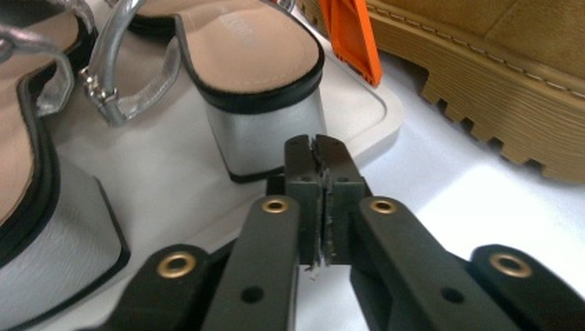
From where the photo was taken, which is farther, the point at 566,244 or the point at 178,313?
the point at 566,244

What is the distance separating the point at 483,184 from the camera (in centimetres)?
15.2

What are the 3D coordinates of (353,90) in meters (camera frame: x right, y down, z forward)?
(0.036, -0.044, 0.174)

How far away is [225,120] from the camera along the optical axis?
0.114 metres

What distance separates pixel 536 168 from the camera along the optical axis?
0.514 ft

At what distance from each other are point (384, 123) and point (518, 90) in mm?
60

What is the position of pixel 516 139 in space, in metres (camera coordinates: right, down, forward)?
(0.110, -0.013, 0.145)

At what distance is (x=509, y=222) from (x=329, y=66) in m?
0.128

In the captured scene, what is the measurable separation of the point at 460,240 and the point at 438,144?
0.055 metres

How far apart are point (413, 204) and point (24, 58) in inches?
8.74

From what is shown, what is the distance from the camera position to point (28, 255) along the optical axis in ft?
0.290

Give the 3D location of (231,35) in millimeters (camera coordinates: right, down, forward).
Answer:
(-25, -53, 121)

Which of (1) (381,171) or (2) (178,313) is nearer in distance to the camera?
(2) (178,313)

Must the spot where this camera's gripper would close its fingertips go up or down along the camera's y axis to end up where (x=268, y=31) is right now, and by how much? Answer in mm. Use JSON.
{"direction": "up", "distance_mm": 57}

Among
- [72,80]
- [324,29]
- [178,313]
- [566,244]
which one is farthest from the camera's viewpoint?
[324,29]

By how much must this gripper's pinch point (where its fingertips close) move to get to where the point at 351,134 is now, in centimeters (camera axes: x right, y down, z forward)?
(2.1, -1.8, 4.6)

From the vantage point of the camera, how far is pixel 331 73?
0.182 metres

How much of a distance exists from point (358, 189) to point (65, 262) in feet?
0.328

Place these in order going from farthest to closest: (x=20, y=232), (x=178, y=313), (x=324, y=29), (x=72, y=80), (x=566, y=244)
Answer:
(x=324, y=29), (x=566, y=244), (x=72, y=80), (x=20, y=232), (x=178, y=313)

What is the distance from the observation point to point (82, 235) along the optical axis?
0.104m

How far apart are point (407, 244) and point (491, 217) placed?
108 mm

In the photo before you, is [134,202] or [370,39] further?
[370,39]

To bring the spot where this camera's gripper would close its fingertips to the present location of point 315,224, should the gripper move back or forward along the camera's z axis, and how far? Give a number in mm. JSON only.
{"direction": "back", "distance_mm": 30}

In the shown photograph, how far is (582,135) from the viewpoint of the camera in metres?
0.126

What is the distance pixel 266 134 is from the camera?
0.119 m

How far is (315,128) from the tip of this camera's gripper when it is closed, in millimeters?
20

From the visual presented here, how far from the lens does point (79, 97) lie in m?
0.177
